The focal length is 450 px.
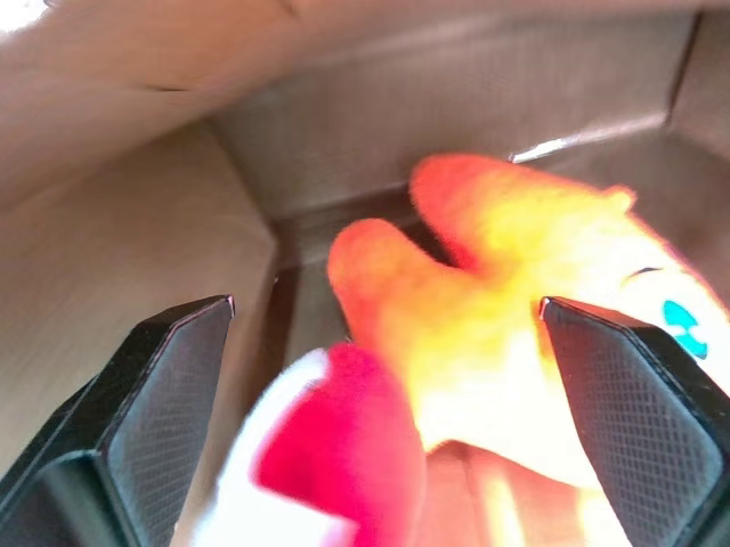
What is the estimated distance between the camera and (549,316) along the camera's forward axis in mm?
109

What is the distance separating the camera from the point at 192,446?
81 mm

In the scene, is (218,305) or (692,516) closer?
(692,516)

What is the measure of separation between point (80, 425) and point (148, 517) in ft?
0.06

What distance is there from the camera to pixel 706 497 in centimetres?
6.1

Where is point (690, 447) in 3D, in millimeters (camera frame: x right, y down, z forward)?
(45, 24, 61)

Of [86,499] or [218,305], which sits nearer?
[86,499]

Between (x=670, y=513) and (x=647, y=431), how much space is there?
0.01m

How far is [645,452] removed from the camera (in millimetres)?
69

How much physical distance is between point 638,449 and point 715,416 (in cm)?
1.4

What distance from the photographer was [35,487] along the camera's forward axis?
0.181 feet

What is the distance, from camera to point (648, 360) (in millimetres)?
70

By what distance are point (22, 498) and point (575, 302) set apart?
0.10 metres

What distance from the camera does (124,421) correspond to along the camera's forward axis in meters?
0.06

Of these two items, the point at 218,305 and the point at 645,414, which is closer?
the point at 645,414

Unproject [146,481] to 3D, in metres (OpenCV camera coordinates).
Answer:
(-0.031, 0.031, 0.065)

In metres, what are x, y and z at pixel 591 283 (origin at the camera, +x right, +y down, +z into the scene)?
(0.068, 0.003, 0.131)

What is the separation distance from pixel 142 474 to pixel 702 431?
77 millimetres

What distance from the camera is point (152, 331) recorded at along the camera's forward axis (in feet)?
0.25

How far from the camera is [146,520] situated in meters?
0.07

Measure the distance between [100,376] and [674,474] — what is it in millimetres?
85
